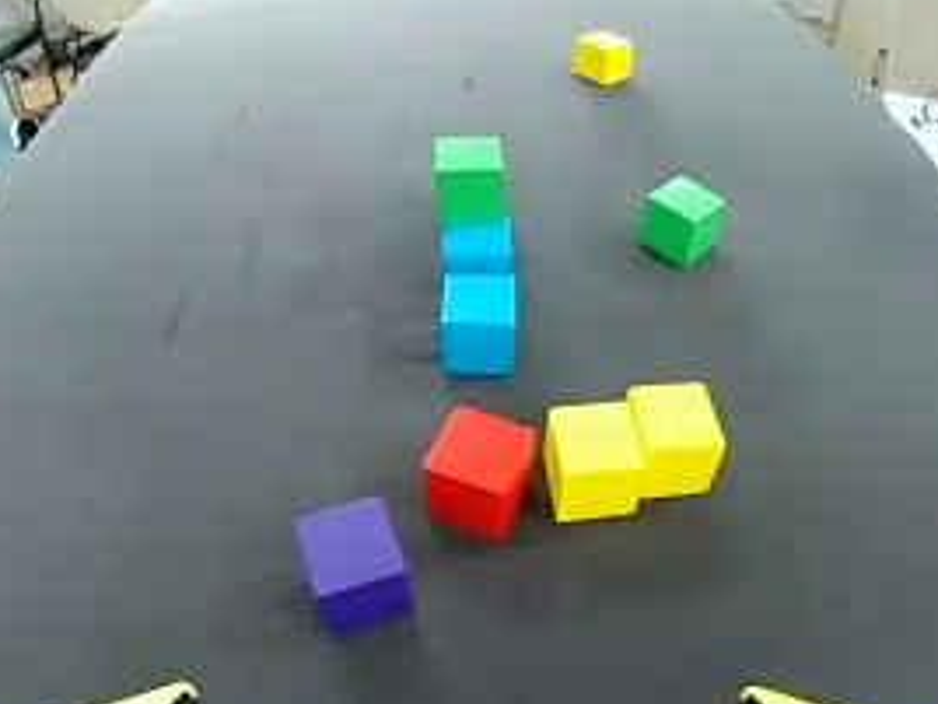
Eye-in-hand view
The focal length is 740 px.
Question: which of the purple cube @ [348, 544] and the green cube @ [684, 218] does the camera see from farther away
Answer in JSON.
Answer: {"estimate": "green cube"}

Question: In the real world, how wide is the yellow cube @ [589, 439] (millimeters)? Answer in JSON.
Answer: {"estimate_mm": 33}

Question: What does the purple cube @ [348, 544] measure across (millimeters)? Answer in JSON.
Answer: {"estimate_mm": 30}

